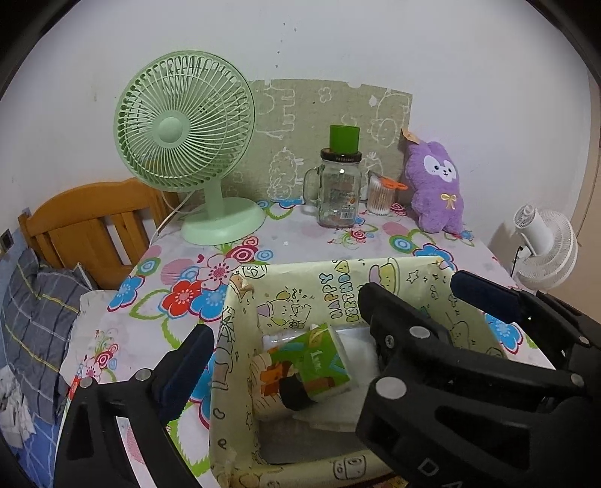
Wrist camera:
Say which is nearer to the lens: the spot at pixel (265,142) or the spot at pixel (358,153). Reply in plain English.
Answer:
The spot at pixel (358,153) is closer to the camera.
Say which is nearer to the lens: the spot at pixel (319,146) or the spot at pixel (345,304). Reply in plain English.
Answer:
The spot at pixel (345,304) is closer to the camera.
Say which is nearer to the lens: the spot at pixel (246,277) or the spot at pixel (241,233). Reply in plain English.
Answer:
The spot at pixel (246,277) is closer to the camera.
